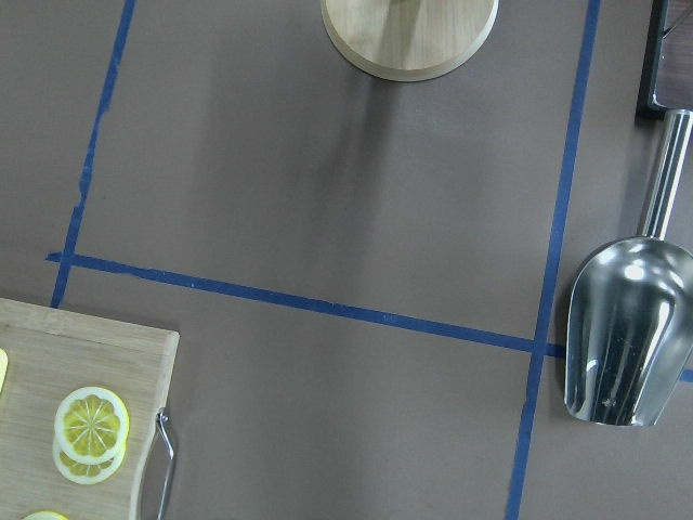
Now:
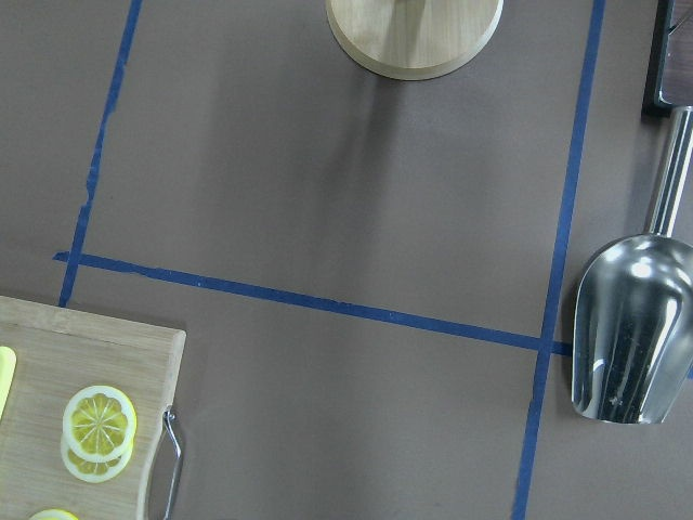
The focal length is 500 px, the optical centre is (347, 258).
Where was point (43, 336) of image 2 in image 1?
[35, 337]
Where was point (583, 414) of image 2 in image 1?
[576, 416]
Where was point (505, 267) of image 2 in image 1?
[499, 268]
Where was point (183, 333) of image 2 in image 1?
[176, 334]
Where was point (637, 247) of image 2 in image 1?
[630, 250]
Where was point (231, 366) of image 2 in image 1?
[224, 368]
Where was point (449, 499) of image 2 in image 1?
[443, 501]
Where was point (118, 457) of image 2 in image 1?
[110, 459]
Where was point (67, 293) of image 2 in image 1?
[59, 293]
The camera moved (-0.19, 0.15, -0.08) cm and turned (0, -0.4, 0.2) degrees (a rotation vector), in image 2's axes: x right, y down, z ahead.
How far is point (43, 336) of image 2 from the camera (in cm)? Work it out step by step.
Same point in image 1: (35, 337)
Lens distortion: small
Corrected for the turn = (35, 337) rotated by (0, 0.4, -0.2) degrees = (40, 338)
Disparity in x = 40 - 43 = -3 px, too small to triangulate
Estimated depth ≈ 41.0 cm
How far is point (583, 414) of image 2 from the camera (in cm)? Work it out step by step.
Same point in image 1: (576, 416)
Lens distortion: small
Corrected for the turn = (576, 416) rotated by (0, 0.4, -0.2) degrees = (581, 416)
Disparity in x = 581 - 583 = -2 px, too small to triangulate
Estimated depth ≈ 38.1 cm
